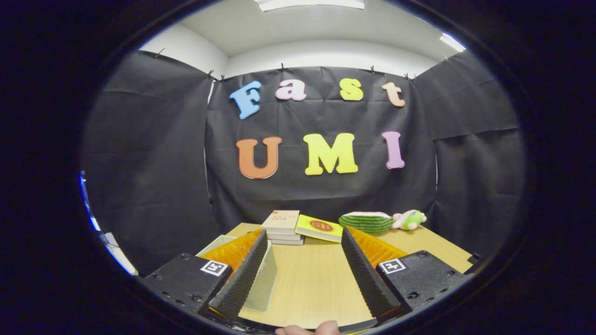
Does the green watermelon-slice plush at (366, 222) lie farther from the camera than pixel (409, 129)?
no
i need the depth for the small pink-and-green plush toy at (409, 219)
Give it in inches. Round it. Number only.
24
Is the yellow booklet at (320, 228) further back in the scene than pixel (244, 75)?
no
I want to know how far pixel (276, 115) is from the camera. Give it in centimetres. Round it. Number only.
97
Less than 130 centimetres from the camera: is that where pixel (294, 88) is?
yes
